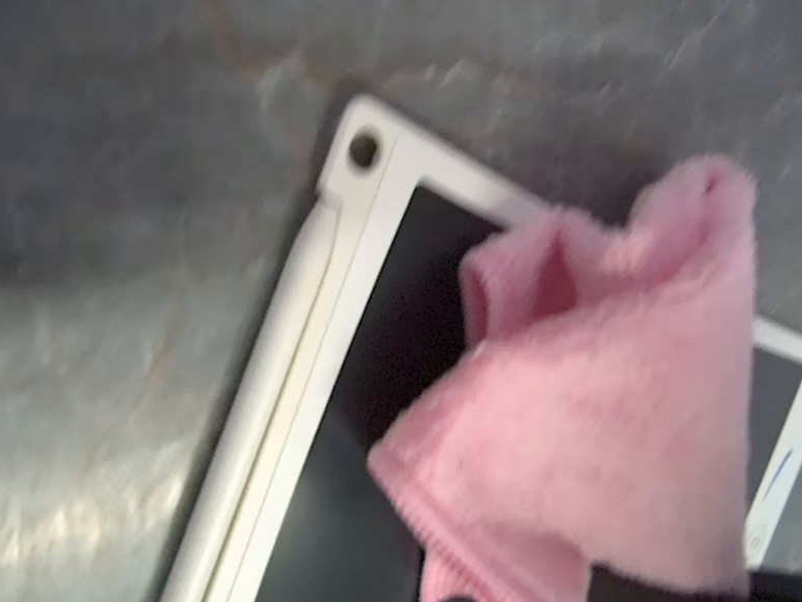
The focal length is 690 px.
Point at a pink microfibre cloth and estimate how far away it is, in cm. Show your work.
Pixel: (566, 458)
Edges: (392, 501), (744, 512)
Apparent span = √((744 - 392)² + (512 - 501)²) = 352 px
Real span ≈ 8.0 cm
Depth = focal length × real span / apparent span = 690 × 8.0 / 352 = 15.7 cm
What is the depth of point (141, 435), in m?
0.14
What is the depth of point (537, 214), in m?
0.17
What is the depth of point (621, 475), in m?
0.16
